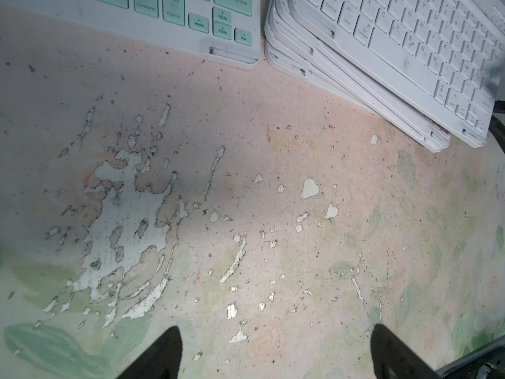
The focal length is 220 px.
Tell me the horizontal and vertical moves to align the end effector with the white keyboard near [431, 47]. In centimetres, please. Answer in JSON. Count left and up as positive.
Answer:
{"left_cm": -15.0, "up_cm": 11.8}
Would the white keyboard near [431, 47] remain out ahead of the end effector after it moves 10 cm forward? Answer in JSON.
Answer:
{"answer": true}
